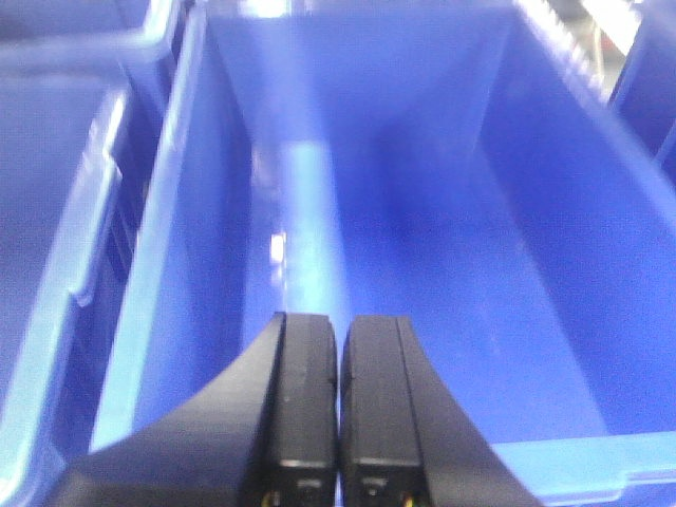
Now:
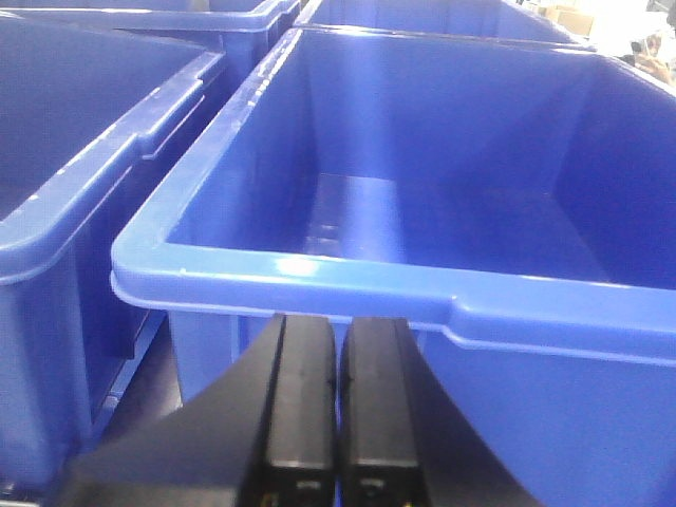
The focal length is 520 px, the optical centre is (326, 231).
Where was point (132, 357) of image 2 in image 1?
hidden
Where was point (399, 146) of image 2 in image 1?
[327, 114]
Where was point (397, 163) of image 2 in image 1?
[327, 130]
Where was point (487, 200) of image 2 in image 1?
[417, 156]
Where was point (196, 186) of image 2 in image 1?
[138, 374]
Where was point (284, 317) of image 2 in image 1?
on the gripper
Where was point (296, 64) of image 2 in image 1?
[206, 75]
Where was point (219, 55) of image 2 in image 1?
[123, 92]
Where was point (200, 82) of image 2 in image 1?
[112, 161]
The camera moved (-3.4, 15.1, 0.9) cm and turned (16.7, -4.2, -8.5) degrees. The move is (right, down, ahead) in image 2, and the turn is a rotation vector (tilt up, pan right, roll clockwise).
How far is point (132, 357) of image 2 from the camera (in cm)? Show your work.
Same point in image 1: hidden, so can't triangulate
Depth: about 31.5 cm
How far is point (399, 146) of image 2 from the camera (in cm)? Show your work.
Same point in image 1: (327, 114)
Lens distortion: small
Without the rotation = (327, 114) rotated by (-16.7, 4.2, 8.5) degrees = (371, 271)
Disparity in y = 271 - 146 = 125 px
Pixels from centre = 271 - 231 = 40 px
Depth = (focal length * move down - pixels from centre * move ahead) / disparity = (520 * 15.1 - 40 * 0.9) / 125 = (7852 - 36) / 125 = 7816 / 125 = 62.5 cm
